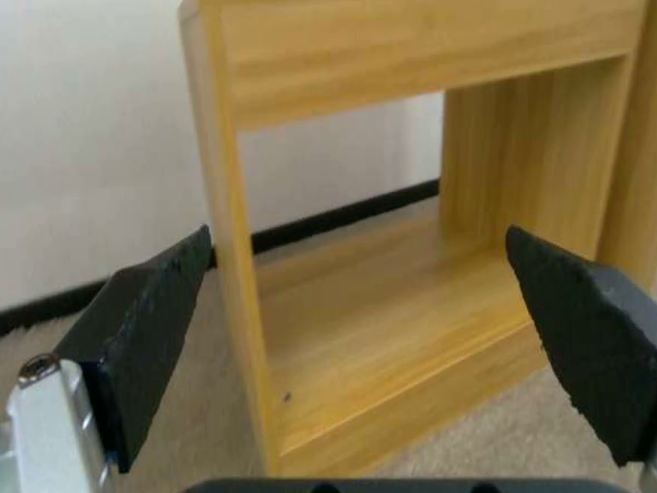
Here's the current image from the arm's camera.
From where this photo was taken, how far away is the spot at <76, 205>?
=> About 80.9 centimetres.
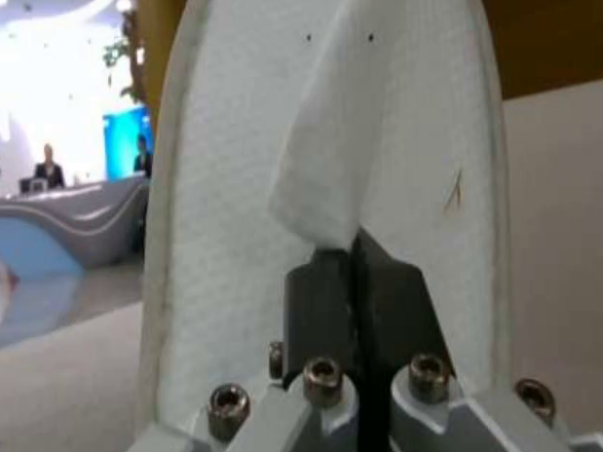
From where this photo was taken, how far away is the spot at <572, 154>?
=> About 76.8 centimetres.
